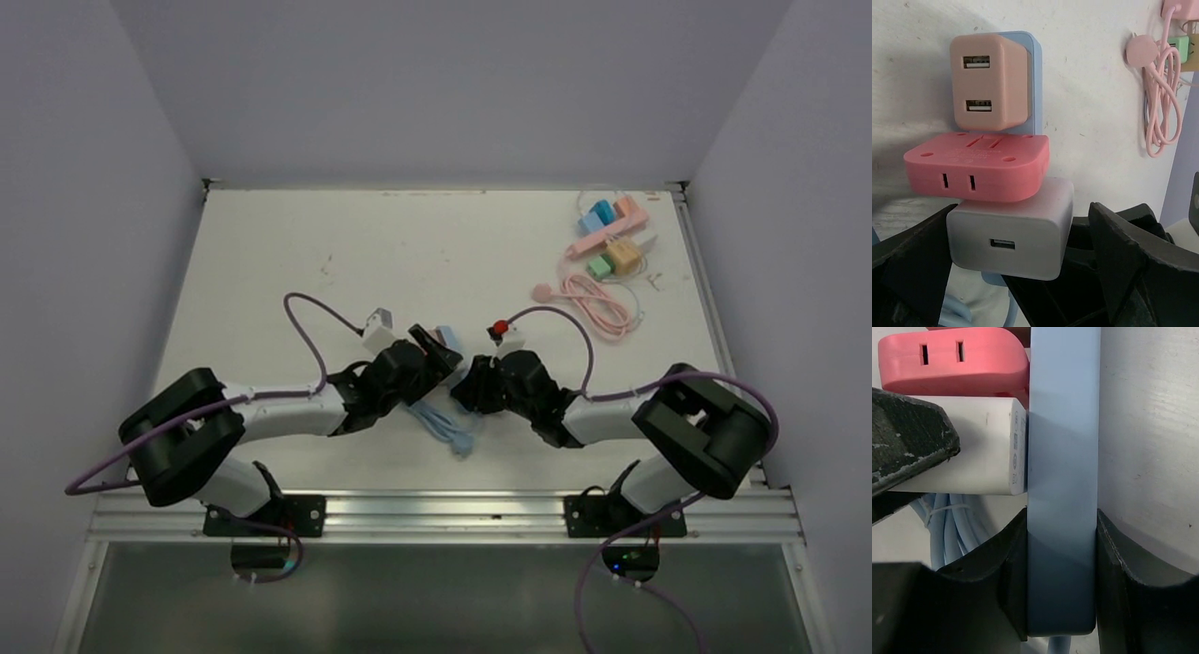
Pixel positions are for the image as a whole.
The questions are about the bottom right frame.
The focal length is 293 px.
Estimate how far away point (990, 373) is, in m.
0.10
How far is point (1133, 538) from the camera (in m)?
0.14
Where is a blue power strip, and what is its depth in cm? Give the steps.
Position in the image: (1063, 446)
Opposite edges: (1028, 466), (1097, 467)
Apparent size = sqrt((1097 - 1028)^2 + (467 - 466)^2) = 69 px
Real size ≈ 2.6 cm
Depth = focal length * real size / apparent size = 293 * 2.6 / 69 = 11.0 cm
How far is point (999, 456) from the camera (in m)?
0.09
